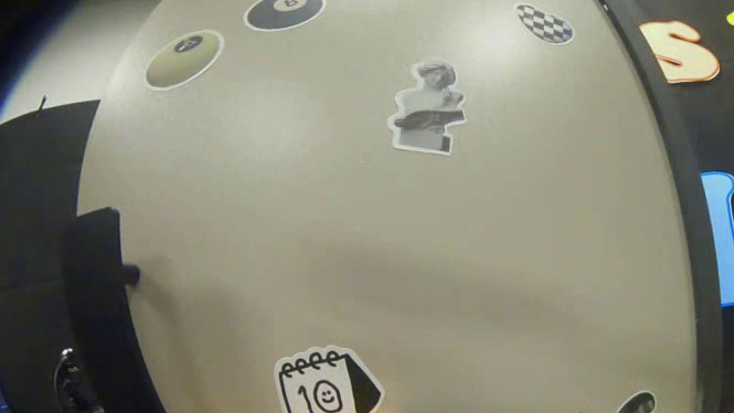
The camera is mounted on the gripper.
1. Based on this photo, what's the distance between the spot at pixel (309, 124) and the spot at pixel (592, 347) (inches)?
7.5 inches.
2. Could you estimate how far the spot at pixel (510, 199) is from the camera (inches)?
6.2 inches.
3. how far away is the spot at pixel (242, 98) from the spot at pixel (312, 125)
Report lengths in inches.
1.6 inches.
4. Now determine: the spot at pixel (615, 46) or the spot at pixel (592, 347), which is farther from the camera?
The spot at pixel (615, 46).
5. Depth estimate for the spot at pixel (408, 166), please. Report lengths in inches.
6.1 inches.
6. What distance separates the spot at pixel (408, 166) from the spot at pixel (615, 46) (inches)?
8.7 inches.
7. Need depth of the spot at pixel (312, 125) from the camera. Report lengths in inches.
6.1 inches.
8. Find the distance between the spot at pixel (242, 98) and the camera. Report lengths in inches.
6.0 inches.
